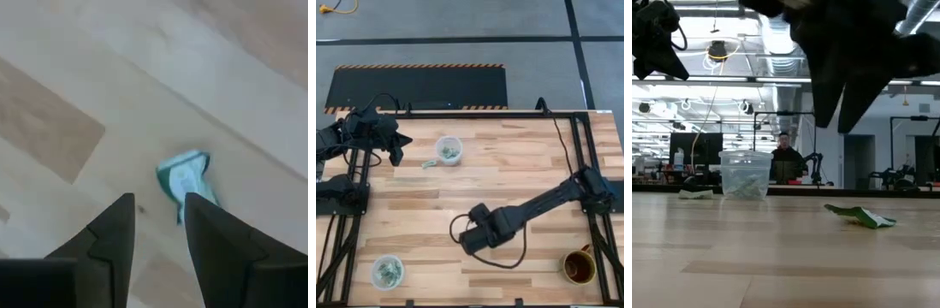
In this image, the crumpled green-and-white packet at (185, 182) sits on the gripper's right.
Looking down the gripper's axis, the fingertips are behind the crumpled green-and-white packet at (185, 182) by 61mm.
